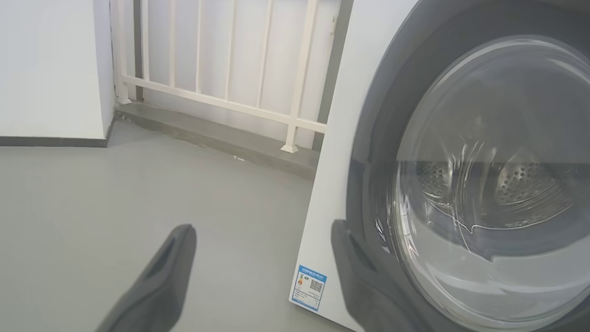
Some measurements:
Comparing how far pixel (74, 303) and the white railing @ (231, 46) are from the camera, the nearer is pixel (74, 303).
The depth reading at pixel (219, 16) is 4.5 feet.
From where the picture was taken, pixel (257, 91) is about 4.7 feet away.
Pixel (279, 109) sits 4.7 feet from the camera.
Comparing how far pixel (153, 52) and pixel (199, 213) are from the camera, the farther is pixel (153, 52).
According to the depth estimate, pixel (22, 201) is 3.0 feet from the camera.
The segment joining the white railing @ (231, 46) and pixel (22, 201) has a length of 3.2 feet.
